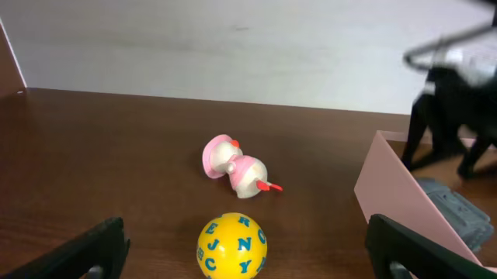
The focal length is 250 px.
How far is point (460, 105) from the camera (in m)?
0.22
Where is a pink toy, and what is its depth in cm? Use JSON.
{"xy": [225, 160], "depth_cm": 35.0}
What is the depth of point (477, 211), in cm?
25.5
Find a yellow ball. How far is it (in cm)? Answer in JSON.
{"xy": [231, 245], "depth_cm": 22.3}
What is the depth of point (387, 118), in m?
0.60
